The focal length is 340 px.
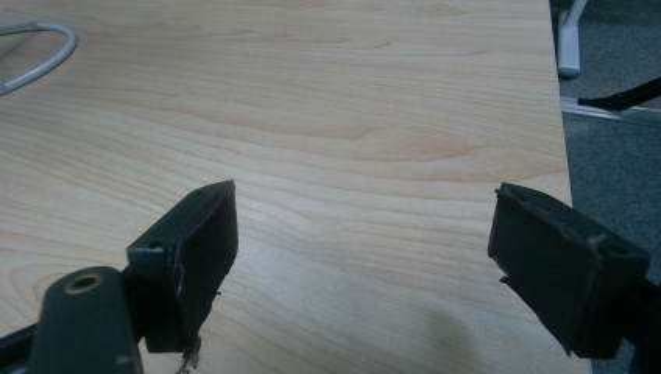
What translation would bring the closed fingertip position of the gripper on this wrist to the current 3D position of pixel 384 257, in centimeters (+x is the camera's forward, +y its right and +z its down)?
(2.0, 1.2, 2.1)

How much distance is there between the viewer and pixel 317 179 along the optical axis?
0.163m

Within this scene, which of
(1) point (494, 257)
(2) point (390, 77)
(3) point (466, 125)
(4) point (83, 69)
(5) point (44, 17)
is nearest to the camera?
(1) point (494, 257)

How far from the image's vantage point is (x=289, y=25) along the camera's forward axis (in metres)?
0.281

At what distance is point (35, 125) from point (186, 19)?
6.22 inches

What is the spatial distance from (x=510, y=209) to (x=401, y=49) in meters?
0.185

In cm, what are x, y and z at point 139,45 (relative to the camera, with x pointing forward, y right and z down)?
(27.9, -15.8, -11.7)

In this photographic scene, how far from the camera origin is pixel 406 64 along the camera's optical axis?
0.226 meters

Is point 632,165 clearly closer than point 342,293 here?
No

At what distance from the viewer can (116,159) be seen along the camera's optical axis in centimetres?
18.5

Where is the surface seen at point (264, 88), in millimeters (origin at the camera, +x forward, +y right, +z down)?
(221, -43, -64)

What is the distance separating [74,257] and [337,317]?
11.7 cm

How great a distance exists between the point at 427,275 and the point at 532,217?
0.181ft

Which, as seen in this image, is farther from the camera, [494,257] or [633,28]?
[633,28]

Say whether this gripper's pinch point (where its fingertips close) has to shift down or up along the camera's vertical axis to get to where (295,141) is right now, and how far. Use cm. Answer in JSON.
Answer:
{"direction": "up", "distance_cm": 3.1}

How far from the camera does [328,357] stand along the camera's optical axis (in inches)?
4.34

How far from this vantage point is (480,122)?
181 millimetres

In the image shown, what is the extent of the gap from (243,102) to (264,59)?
0.052 m

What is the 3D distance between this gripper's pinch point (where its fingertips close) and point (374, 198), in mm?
41

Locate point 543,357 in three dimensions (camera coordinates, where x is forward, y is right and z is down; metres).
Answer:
(0.105, 0.067, 0.053)

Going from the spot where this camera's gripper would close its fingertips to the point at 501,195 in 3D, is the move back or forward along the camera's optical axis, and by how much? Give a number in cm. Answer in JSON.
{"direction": "back", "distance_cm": 2.2}

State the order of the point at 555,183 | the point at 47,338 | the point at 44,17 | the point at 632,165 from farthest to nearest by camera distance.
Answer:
the point at 632,165
the point at 44,17
the point at 555,183
the point at 47,338

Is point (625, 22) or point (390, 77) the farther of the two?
point (625, 22)

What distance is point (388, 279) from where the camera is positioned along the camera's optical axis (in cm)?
12.6

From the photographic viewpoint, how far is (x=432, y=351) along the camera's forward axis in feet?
0.357

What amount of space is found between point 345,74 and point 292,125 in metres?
0.060

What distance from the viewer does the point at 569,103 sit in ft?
3.571
